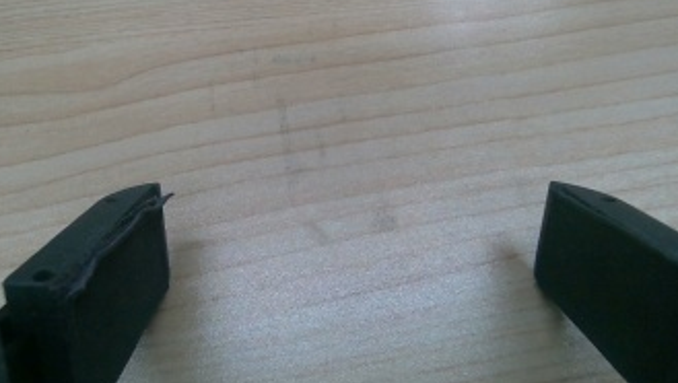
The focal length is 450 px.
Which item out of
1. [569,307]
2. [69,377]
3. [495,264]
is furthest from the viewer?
[495,264]

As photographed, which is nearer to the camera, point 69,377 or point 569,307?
point 69,377

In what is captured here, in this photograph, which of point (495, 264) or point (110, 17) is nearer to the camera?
point (495, 264)

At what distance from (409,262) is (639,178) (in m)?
0.067

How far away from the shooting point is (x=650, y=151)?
12.6cm

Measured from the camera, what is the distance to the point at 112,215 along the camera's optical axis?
7.3 centimetres

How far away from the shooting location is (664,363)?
0.221 ft

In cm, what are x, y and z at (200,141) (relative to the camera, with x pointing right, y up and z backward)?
(-3.8, 1.4, -11.9)

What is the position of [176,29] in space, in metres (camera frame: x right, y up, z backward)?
(-0.051, 0.051, -0.136)

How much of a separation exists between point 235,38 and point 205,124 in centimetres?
3.3

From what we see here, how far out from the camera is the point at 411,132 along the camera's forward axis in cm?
12.3

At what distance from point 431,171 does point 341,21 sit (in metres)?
0.058

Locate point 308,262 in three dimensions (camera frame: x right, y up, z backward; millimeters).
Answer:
(-8, -17, -106)

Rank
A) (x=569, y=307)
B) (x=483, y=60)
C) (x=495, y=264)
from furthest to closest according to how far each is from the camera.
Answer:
(x=483, y=60) → (x=495, y=264) → (x=569, y=307)

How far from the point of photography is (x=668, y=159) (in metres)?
0.125

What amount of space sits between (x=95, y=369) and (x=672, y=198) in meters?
0.135

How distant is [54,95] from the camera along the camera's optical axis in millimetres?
123

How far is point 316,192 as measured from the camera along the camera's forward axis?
0.114 m

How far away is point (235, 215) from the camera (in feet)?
0.361

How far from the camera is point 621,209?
0.080 metres

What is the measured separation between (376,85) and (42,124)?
9.5cm

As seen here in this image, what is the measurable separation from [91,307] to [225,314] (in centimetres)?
4.1

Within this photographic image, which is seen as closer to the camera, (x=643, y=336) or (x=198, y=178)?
(x=643, y=336)
